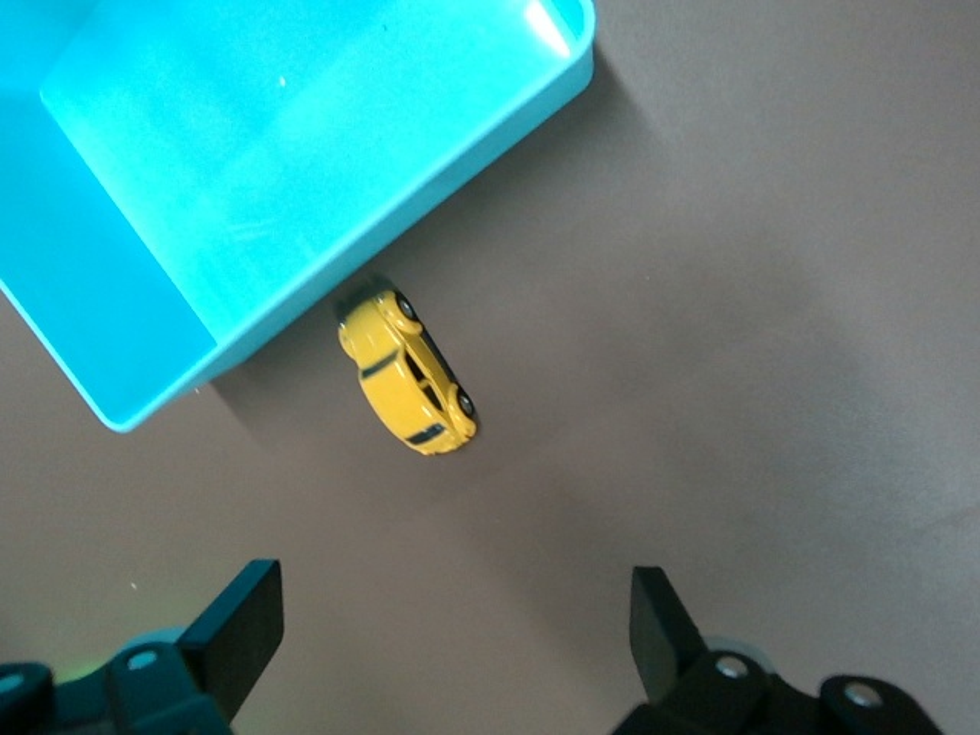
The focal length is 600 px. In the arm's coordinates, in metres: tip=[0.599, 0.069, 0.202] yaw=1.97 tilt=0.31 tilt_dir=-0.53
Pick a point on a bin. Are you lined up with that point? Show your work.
Bin: pixel (170, 360)
Where the gripper would land: (562, 387)
Offset right in the image ≈ -0.245 m
Offset up in the image ≈ 0.016 m
Image right, in the arm's axes = (cos(yaw), sin(yaw)) = (cos(1.97), sin(1.97)) = (-0.389, 0.921)
Image up, in the arm's axes = (-sin(yaw), cos(yaw)) = (-0.921, -0.389)
Move = offset right * image right + offset up * image up = -0.245 * (-0.389, 0.921) + 0.016 * (-0.921, -0.389) = (0.081, -0.232) m
Target = tip + move = (0.599, 0.069) + (0.081, -0.232) = (0.680, -0.163) m
Distance to move = sqrt(0.081^2 + (-0.232)^2) = 0.246 m
Lined up (within 0.02 m)? 0.246 >= 0.02, so no
